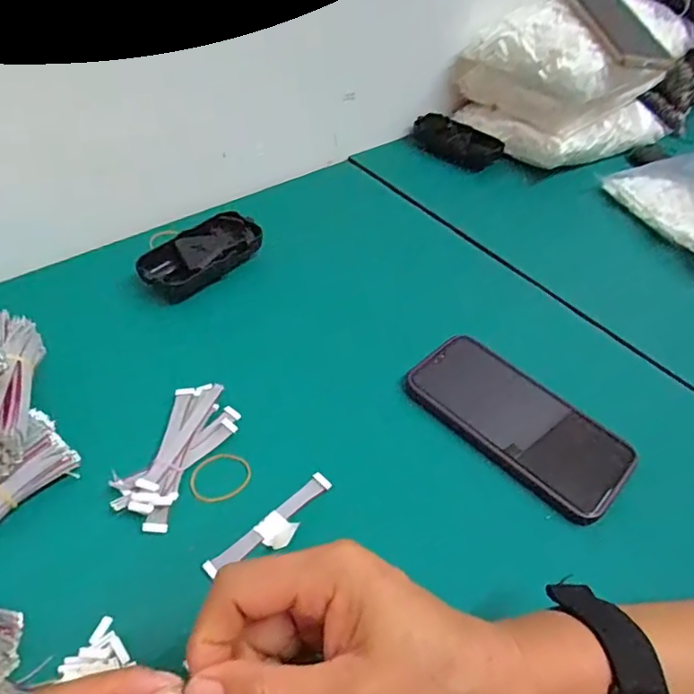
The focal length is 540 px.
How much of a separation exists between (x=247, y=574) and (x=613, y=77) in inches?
24.60

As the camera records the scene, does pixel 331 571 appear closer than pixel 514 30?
Yes

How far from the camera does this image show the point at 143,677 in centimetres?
18.6

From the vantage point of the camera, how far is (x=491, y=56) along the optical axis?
2.070 ft

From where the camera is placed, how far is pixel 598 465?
1.259 feet

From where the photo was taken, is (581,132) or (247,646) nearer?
(247,646)

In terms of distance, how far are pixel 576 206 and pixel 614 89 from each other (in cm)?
13.8

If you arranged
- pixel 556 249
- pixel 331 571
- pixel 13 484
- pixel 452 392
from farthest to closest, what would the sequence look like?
pixel 556 249 > pixel 452 392 > pixel 13 484 > pixel 331 571

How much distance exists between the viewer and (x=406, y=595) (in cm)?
20.1

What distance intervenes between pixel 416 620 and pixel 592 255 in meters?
0.623

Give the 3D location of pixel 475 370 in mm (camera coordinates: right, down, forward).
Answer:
(105, 19, 432)

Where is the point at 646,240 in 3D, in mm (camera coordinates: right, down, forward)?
(338, -119, 595)

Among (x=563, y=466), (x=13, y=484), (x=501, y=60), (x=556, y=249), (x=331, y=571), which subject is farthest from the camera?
(x=556, y=249)

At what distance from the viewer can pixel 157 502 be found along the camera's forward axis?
1.074 feet

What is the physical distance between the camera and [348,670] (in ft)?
0.606

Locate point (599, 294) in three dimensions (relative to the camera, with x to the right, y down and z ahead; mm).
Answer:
(344, -71, 721)

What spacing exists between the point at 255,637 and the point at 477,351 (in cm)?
28.5

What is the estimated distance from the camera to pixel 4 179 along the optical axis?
0.461m

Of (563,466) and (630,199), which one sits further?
(630,199)

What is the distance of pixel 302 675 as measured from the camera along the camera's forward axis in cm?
18.4

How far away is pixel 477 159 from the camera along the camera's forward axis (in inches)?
26.71

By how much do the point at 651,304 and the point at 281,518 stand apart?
1.765ft

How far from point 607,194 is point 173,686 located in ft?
2.133
